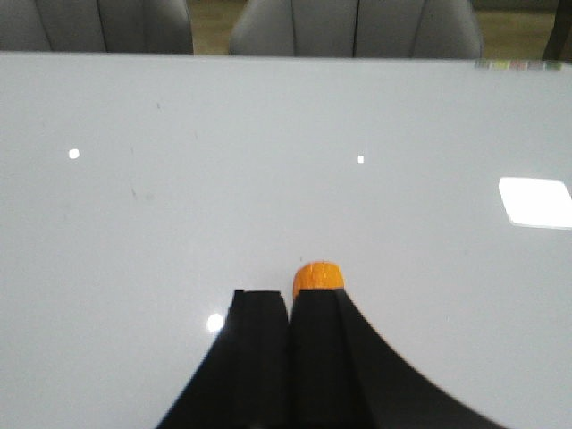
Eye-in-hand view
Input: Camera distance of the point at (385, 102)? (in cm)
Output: 66.9
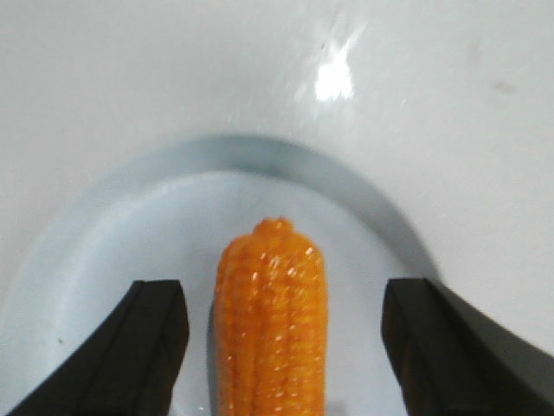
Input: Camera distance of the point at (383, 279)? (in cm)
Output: 19.0
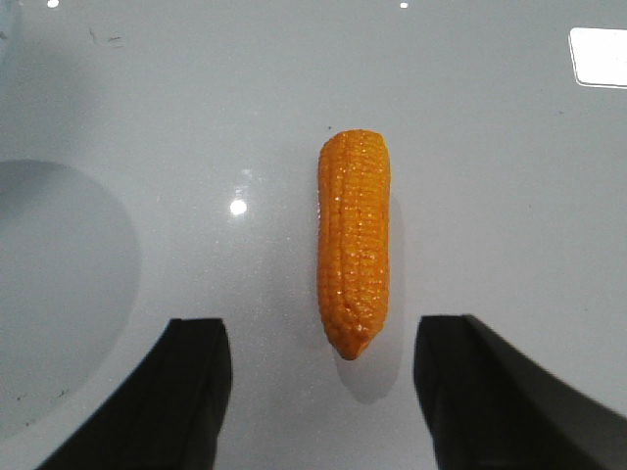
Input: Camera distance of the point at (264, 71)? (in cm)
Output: 37.5
